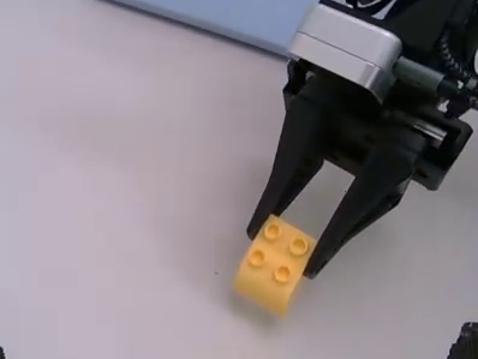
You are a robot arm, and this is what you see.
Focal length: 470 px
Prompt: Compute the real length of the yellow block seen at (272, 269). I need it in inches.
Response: 1.8

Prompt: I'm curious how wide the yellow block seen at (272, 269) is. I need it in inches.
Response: 1.2

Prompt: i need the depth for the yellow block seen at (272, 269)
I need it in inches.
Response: 9.6

